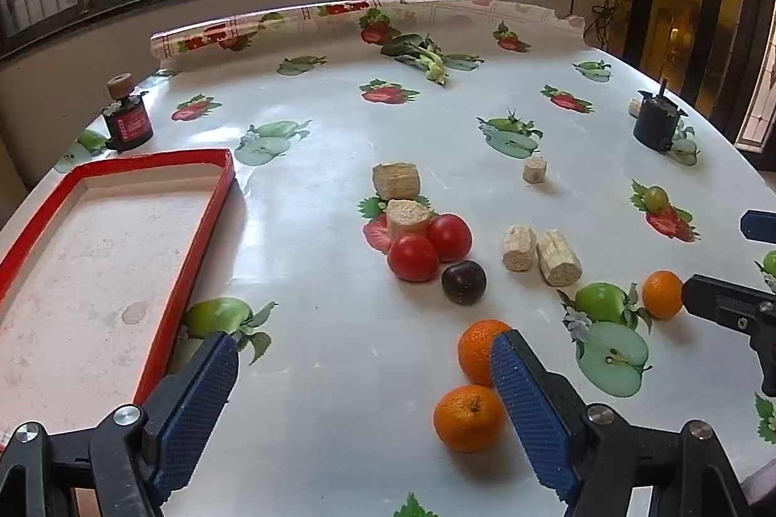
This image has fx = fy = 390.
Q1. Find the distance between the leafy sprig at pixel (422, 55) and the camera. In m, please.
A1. Looks like 0.560 metres.

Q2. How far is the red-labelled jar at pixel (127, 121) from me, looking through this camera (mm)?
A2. The red-labelled jar at pixel (127, 121) sits about 405 millimetres away.

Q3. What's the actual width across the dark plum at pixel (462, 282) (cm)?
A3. Approximately 2.9 centimetres.

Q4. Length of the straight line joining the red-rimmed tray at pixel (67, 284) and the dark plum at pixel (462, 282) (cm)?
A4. Estimated: 31.5 centimetres.

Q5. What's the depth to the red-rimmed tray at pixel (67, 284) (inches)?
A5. Somewhere near 10.2 inches.

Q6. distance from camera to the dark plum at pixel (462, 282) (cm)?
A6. Maybe 23.4 centimetres.

